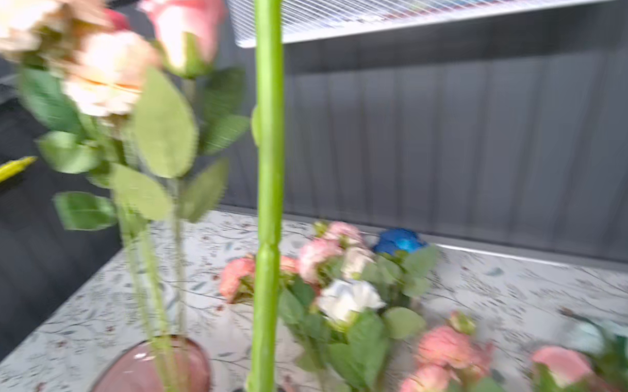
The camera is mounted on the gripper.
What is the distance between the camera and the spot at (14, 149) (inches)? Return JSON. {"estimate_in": 22.1}
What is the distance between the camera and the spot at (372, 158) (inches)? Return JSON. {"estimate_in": 25.0}
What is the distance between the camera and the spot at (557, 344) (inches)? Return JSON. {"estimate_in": 18.4}
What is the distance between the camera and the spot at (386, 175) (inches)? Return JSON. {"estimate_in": 25.4}
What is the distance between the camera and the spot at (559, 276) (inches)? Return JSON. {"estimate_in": 21.5}
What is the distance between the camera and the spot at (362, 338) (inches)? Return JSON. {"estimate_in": 16.1}
